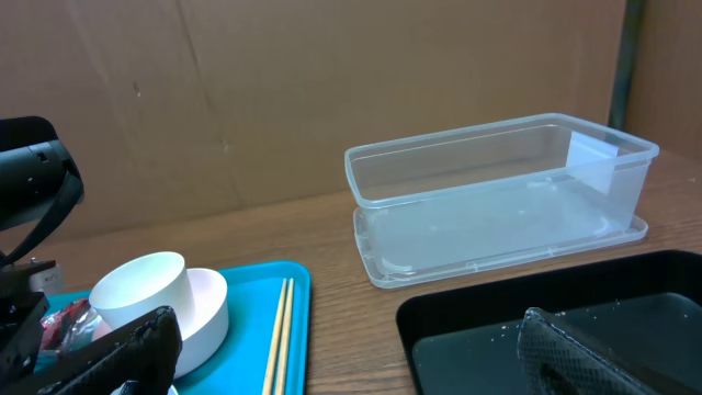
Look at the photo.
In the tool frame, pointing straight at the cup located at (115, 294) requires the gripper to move down.
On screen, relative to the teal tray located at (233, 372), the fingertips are higher.
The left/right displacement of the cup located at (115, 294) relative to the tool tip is 8 inches left.
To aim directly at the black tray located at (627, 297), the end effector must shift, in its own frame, down.
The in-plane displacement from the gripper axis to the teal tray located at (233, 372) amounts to 4 inches left and 8 inches down.
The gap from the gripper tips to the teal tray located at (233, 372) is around 11 inches.
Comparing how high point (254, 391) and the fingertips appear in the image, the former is lower.
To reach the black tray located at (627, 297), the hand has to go right.
